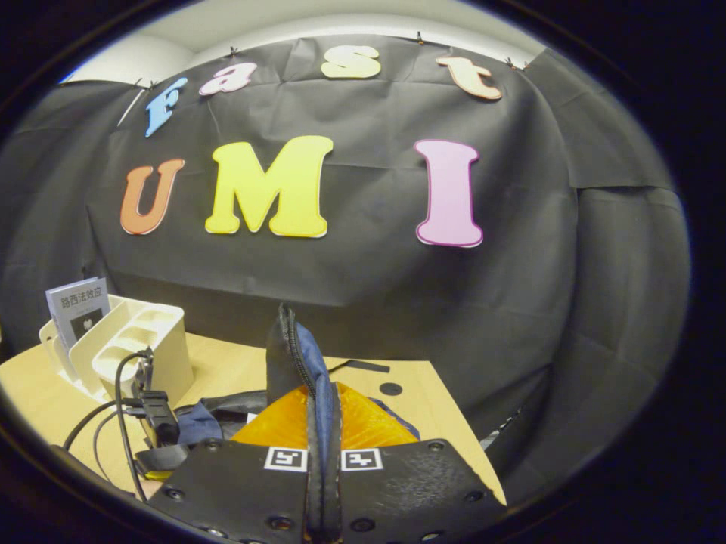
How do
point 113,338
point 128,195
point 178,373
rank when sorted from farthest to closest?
point 128,195 → point 178,373 → point 113,338

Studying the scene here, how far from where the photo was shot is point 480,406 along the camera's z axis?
23.80 inches

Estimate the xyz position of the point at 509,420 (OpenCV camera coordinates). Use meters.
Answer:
(0.552, 0.550, 0.601)

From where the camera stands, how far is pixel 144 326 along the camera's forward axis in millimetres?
326

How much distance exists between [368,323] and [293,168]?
485mm

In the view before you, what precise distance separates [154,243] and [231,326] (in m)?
0.411

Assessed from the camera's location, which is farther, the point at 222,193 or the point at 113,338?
the point at 222,193

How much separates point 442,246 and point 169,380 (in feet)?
2.145

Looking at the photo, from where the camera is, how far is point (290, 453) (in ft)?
0.188

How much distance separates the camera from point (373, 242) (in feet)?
1.879

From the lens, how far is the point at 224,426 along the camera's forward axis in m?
0.294

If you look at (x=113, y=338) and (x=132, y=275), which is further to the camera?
(x=132, y=275)

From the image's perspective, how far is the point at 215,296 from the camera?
0.597m

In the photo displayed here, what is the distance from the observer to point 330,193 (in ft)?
1.879

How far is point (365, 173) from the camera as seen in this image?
1.850 ft

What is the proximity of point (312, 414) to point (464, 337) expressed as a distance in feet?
1.969

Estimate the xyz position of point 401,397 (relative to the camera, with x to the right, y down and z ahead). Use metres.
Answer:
(0.100, 0.319, 0.497)

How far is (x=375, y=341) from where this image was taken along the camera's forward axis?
631mm

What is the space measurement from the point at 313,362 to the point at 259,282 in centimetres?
51.8

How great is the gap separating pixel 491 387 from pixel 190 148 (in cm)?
126.1

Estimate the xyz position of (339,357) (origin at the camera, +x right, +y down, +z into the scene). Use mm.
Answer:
(-57, 265, 644)

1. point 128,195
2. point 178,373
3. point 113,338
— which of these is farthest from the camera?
point 128,195

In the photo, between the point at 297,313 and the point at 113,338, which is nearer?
the point at 113,338
